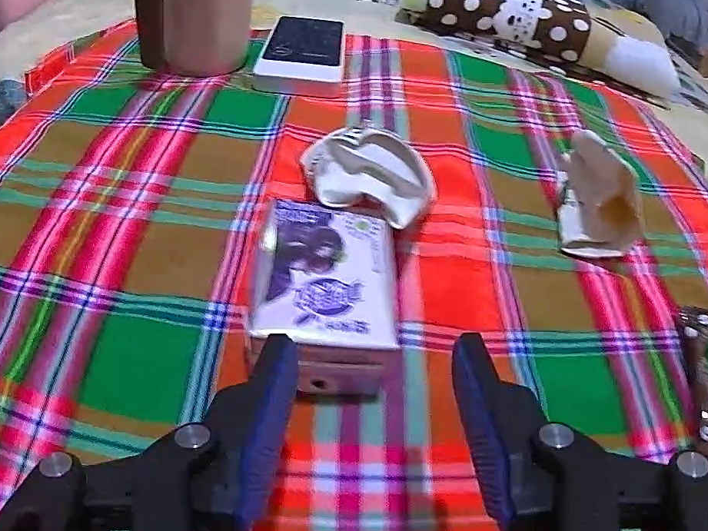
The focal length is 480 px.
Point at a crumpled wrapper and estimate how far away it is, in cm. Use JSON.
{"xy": [371, 171], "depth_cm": 19.6}
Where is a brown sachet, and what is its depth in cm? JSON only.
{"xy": [707, 375], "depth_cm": 19.5}
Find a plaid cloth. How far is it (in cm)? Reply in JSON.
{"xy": [76, 298], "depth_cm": 17.7}
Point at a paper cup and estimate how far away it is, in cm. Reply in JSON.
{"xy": [599, 200], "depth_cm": 25.2}
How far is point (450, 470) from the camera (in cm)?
15.6
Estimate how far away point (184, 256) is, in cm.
20.8
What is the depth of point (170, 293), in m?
0.19
